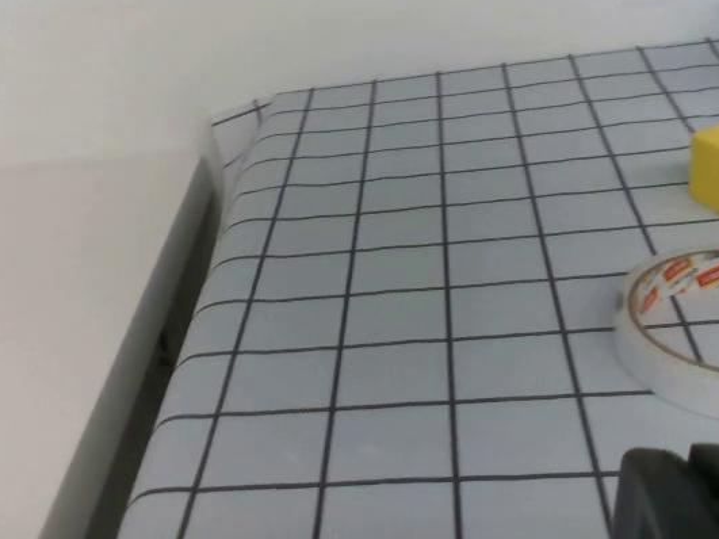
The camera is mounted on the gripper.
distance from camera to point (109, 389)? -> 45.8 cm
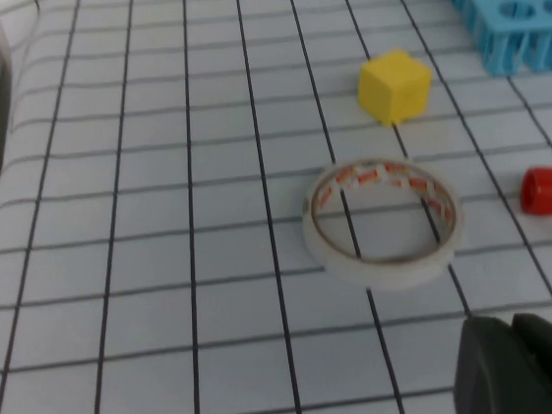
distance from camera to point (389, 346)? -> 32.1 cm
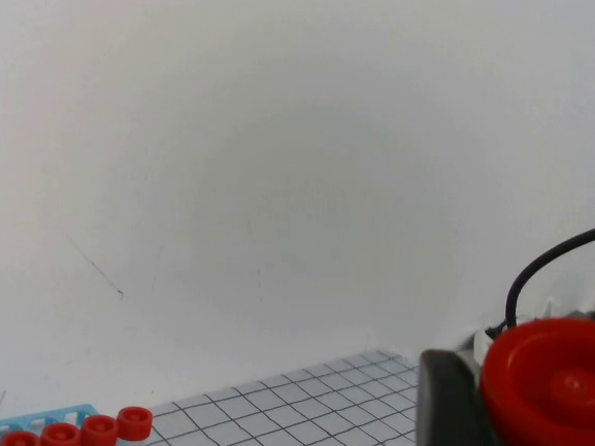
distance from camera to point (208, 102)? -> 64.8 cm
